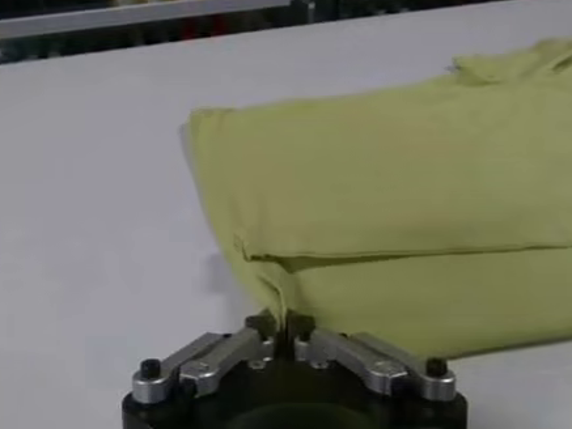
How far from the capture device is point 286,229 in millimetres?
288

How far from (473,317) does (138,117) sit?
13.83 inches

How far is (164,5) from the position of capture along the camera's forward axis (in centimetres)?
99.1

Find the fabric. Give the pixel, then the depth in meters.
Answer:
(435,192), 0.316 meters

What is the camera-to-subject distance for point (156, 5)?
0.988 m

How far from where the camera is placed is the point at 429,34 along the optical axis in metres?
0.590

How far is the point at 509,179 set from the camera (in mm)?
327

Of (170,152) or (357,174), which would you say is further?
(170,152)

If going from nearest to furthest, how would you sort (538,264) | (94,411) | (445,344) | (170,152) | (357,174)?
(94,411) → (445,344) → (538,264) → (357,174) → (170,152)

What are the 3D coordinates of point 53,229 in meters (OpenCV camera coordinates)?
(-0.173, 0.011, 0.307)

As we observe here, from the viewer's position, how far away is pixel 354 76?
0.495 metres

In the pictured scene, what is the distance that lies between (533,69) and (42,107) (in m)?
0.525

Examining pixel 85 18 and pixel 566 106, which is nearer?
pixel 566 106

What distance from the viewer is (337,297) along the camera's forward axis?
0.858 ft

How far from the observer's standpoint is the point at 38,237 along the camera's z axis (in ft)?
0.986

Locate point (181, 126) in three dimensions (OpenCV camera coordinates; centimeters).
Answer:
(-10.3, -8.7, 41.8)

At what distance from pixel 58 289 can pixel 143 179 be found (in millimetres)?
119

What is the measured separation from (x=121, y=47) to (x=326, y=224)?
45.26 inches
